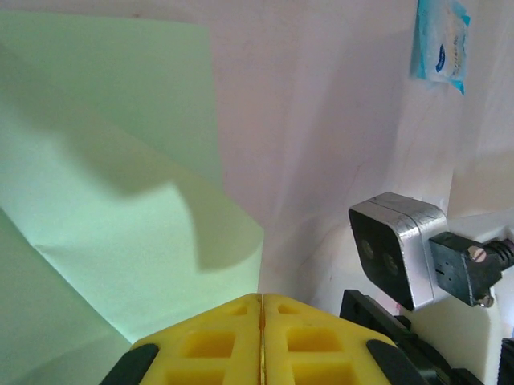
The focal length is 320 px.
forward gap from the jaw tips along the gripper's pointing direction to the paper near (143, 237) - 1.1 cm
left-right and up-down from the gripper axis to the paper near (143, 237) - left 3.6 cm, up 1.8 cm
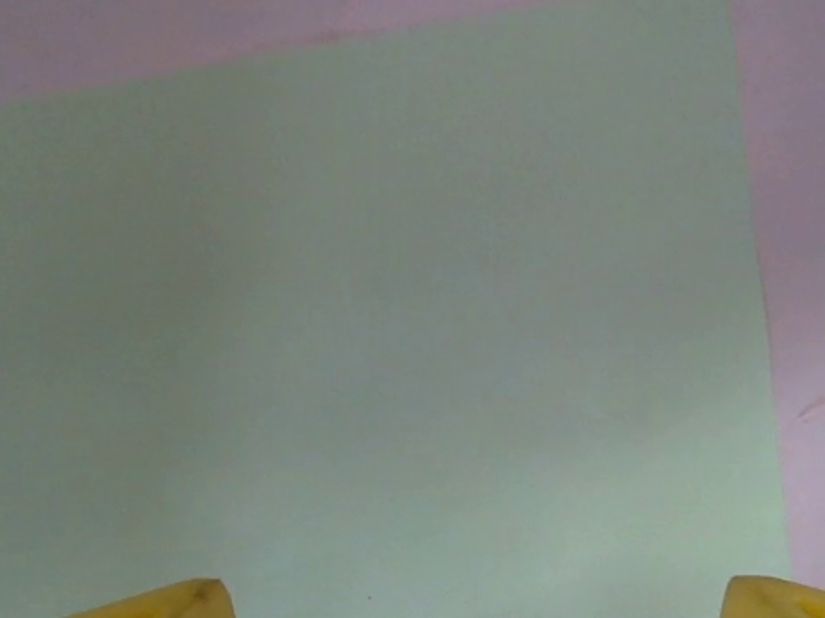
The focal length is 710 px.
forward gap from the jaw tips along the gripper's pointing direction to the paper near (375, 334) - 7.1 cm
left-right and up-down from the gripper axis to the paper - left 2.2 cm, up 0.9 cm
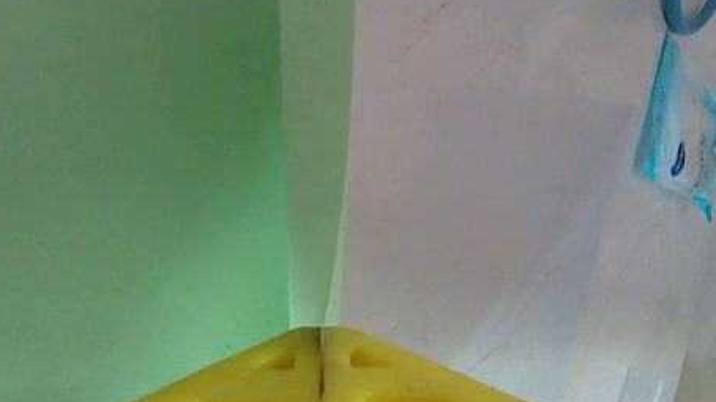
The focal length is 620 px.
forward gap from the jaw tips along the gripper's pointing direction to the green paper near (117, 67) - 4.3 cm
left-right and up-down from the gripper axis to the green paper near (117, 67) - left 3.9 cm, up 3.1 cm
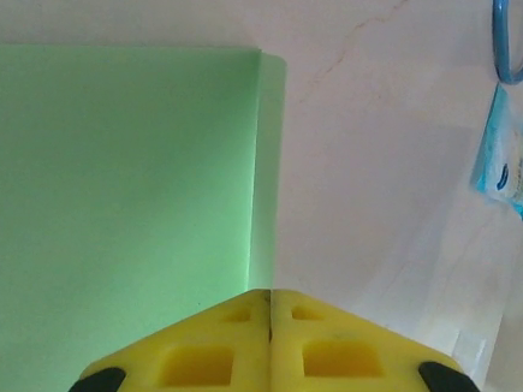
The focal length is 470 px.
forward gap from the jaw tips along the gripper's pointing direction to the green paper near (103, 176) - 3.8 cm
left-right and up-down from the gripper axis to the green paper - left 4.4 cm, up 0.9 cm
